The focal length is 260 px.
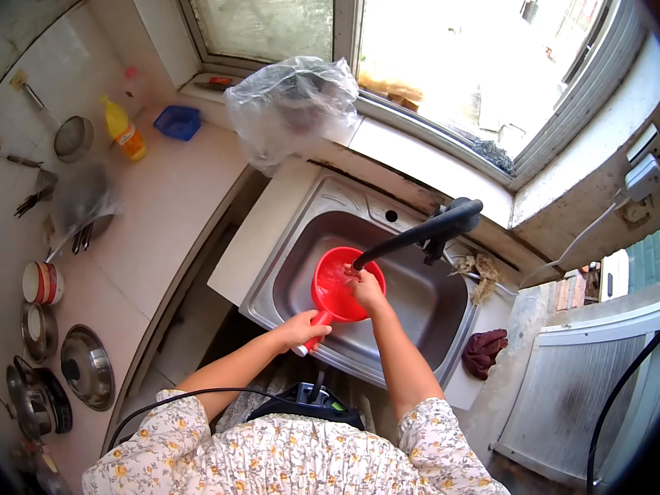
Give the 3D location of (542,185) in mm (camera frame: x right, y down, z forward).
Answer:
(462, -120, 393)

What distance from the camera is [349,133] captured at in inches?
20.82

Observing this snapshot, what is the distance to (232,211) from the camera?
1015 mm

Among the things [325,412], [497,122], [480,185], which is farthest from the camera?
[497,122]

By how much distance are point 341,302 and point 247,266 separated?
0.802 feet

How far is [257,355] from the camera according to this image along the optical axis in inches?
15.39

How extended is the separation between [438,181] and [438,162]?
0.193 feet

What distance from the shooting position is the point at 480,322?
0.548 m

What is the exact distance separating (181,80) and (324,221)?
64.4 centimetres

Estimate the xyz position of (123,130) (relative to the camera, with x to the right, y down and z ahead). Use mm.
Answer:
(-598, -335, 503)

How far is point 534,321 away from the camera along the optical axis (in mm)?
1300

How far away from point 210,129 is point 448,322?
0.934m

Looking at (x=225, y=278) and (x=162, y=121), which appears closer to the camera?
(x=225, y=278)

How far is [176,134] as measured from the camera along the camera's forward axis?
2.222 ft

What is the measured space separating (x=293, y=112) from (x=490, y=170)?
473 mm

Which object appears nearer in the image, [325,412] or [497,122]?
[325,412]

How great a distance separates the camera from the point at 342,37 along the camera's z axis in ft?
1.232

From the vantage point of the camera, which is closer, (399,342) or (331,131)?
(399,342)

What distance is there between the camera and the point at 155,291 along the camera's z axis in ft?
1.815

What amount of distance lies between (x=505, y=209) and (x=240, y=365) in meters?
0.651

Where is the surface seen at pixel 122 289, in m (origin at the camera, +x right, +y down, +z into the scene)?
(-0.585, 0.134, 0.544)

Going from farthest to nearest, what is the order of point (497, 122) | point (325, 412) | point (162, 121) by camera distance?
point (497, 122) → point (162, 121) → point (325, 412)

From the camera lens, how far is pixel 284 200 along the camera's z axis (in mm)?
611
